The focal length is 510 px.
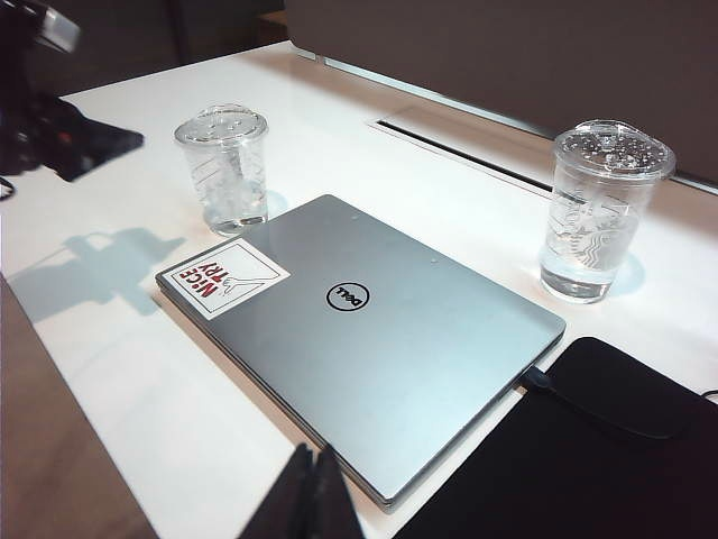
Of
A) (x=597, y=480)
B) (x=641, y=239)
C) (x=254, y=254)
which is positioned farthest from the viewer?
(x=641, y=239)

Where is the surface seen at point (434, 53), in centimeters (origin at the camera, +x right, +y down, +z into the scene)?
(11.7, -36.0, 86.1)

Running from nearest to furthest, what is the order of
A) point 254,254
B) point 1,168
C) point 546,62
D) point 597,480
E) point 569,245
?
point 597,480
point 1,168
point 569,245
point 254,254
point 546,62

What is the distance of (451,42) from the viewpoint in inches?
32.57

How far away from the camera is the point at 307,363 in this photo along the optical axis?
1.354 feet

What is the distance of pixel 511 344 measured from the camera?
42.7cm

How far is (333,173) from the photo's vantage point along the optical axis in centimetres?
70.9

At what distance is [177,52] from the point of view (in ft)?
8.936

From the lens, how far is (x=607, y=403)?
39.5cm

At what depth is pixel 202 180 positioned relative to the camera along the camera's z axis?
1.780 ft

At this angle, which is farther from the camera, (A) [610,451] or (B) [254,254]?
(B) [254,254]

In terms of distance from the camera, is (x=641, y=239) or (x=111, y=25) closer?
(x=641, y=239)

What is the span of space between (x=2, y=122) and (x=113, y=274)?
20.3 cm

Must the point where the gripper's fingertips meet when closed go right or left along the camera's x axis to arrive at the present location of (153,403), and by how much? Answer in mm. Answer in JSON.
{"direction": "left", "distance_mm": 159}

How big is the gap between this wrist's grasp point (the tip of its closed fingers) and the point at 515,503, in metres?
0.283

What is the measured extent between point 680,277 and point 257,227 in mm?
447

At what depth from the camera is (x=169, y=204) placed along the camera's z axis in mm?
648

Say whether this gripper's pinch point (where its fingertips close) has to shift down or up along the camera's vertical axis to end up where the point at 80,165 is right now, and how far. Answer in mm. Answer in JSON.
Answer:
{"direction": "up", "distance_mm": 114}

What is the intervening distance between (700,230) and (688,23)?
235 mm

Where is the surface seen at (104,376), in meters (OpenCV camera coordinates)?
(-0.217, 0.091, 0.428)

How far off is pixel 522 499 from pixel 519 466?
0.023 metres

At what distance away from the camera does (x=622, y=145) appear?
43.2 cm

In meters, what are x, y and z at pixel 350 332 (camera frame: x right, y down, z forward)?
(-0.013, 0.056, 0.438)

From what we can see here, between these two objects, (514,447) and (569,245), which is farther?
(569,245)

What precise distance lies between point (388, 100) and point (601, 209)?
58.5 cm

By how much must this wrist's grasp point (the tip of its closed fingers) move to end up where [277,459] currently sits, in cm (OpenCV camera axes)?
(-5.4, 10.0, 26.9)

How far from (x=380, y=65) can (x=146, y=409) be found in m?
0.779
